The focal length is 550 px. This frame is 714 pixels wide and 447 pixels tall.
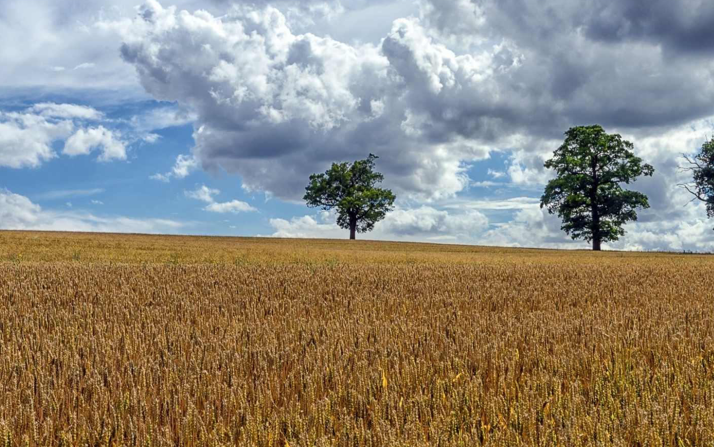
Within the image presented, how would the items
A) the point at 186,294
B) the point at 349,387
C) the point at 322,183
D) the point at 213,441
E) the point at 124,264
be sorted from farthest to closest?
the point at 322,183
the point at 124,264
the point at 186,294
the point at 349,387
the point at 213,441

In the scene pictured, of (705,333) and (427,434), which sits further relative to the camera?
(705,333)

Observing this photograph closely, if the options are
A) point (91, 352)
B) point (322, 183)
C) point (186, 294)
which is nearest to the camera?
point (91, 352)

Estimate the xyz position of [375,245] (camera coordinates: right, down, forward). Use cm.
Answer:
(153, 187, 4537)

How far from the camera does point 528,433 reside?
3.20 m

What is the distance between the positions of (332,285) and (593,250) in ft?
115

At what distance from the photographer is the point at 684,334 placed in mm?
6429

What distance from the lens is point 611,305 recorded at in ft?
28.8

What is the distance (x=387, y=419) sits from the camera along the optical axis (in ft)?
11.7

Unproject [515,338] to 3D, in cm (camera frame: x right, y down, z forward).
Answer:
(172, 125, 588)

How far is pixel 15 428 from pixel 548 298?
834 centimetres

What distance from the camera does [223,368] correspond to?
467 centimetres

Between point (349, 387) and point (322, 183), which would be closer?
point (349, 387)

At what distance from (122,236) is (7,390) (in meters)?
46.1

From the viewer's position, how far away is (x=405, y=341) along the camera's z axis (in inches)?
226

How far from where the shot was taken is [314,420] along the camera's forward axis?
3383 mm

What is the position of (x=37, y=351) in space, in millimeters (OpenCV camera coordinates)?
(-3191, 1280, 5531)

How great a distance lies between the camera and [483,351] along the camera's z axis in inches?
203

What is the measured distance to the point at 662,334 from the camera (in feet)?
20.4

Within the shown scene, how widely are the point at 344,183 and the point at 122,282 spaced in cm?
4842

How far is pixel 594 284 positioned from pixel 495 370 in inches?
346

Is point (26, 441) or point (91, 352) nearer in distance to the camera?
point (26, 441)

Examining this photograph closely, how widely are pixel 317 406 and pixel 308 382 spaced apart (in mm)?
528
